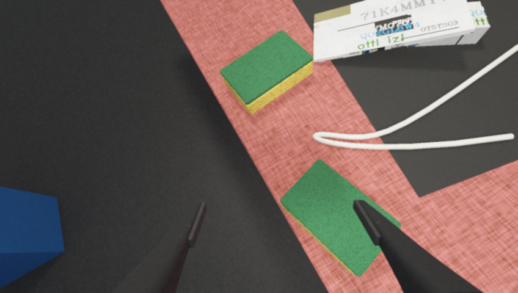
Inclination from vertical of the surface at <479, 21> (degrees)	90 deg
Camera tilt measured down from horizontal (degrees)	66 deg
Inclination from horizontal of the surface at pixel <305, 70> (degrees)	89 deg
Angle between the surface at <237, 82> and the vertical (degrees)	90 deg
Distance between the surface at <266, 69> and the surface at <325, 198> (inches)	7.2 inches
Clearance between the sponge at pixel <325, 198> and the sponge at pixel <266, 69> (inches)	4.5 inches
